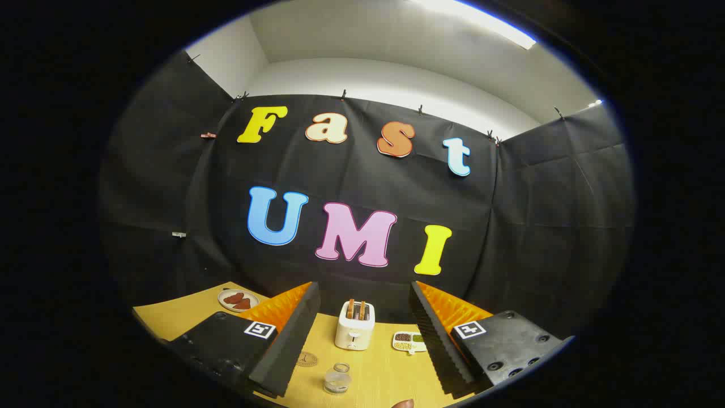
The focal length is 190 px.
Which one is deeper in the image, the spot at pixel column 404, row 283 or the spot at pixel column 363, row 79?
The spot at pixel column 363, row 79
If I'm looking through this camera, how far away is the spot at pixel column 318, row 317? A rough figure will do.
28 inches
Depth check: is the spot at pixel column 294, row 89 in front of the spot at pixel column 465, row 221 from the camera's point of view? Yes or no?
No
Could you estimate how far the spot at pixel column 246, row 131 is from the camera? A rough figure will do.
36 inches
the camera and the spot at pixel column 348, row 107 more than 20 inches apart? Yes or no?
Yes
